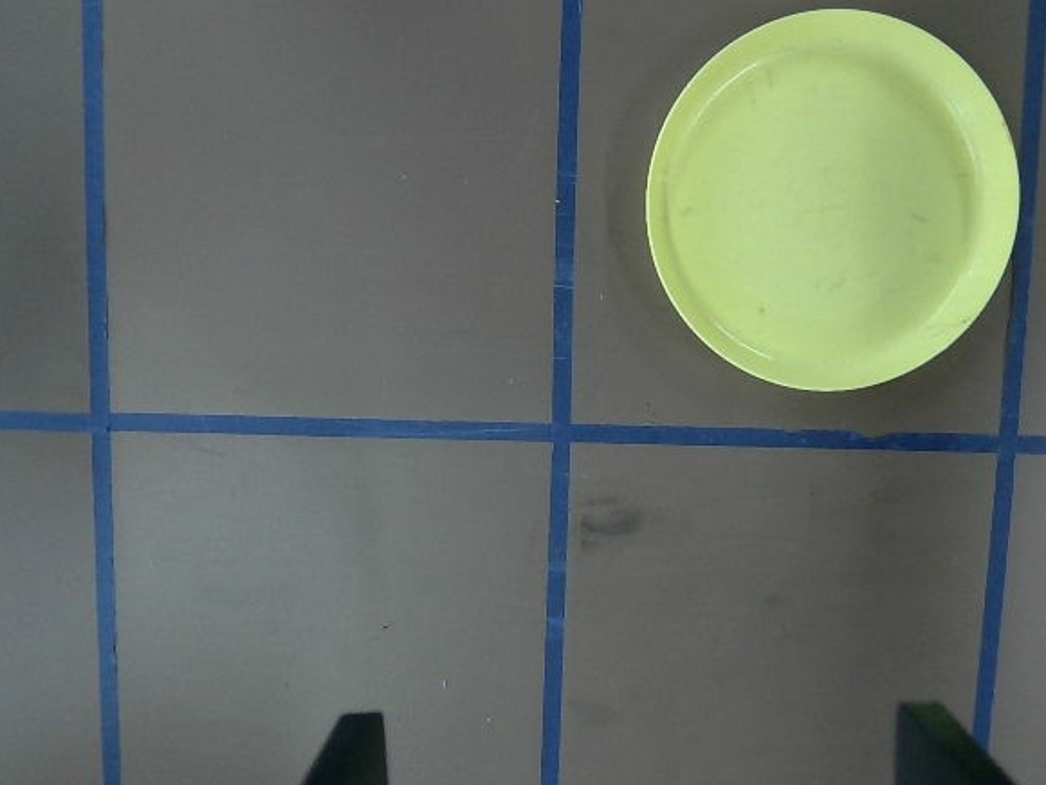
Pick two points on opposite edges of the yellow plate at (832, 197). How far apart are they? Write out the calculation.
Physical span ≈ 18.4 cm
Edge pixels: (646, 201), (1019, 201)
Span in the image = 1019 - 646 = 373 px
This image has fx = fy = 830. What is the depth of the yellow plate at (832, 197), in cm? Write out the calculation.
Distance from the camera = focal length · physical span / span in the image = 830 · 18.4 / 373 = 40.9 cm
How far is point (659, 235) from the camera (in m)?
0.418
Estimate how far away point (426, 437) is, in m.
0.441
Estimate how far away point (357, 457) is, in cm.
44.3
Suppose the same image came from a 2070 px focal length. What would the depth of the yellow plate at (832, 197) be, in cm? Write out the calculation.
Distance from the camera = focal length · physical span / span in the image = 2070 · 18.4 / 373 = 102.1 cm
